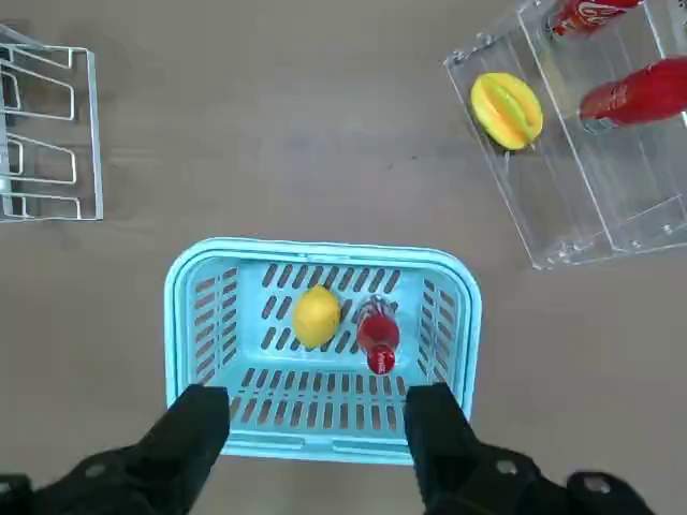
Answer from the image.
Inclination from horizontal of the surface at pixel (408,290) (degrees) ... 9 degrees
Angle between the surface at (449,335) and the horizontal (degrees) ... 84 degrees
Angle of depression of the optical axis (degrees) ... 81 degrees
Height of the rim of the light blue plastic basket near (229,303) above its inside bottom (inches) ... 7.0 inches
